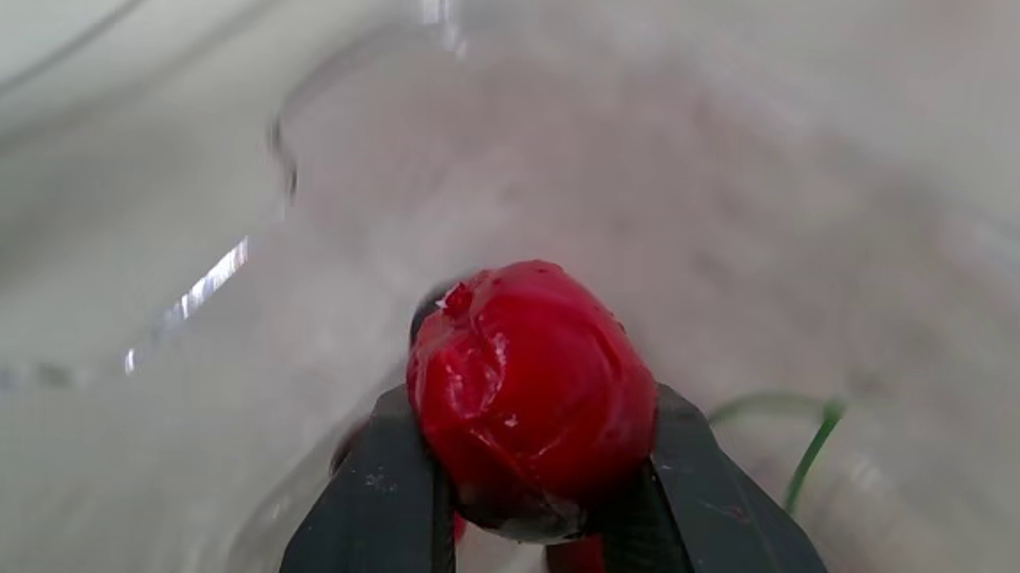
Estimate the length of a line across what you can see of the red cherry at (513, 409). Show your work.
Physical size ~ 2.4 cm
Edge pixels: (432, 447), (636, 354)
Apparent size = sqrt((636 - 432)**2 + (447 - 354)**2) = 224 px
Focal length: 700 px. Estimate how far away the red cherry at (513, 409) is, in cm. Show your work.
Distance from the camera = focal length * physical size / apparent size = 700 * 2.4 / 224 = 7.5 cm
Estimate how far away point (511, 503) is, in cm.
7.0
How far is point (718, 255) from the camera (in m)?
0.16
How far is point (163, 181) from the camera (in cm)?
21.0
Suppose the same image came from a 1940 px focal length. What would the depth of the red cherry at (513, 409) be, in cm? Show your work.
Distance from the camera = focal length * physical size / apparent size = 1940 * 2.4 / 224 = 20.8 cm
